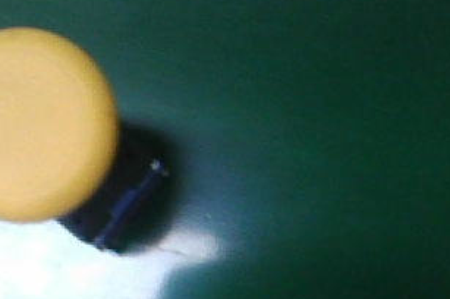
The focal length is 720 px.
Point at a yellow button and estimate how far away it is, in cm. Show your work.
Location: (24, 131)
Opposite edges: (23, 28), (23, 220)
Size in pixels = 220 − 28 = 192 px
Actual size ≈ 3.9 cm
Distance from the camera = focal length × actual size ÷ size in pixels = 720 × 3.9 ÷ 192 = 14.6 cm
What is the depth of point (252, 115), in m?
0.210
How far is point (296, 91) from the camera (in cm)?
20.9
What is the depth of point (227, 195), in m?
0.210
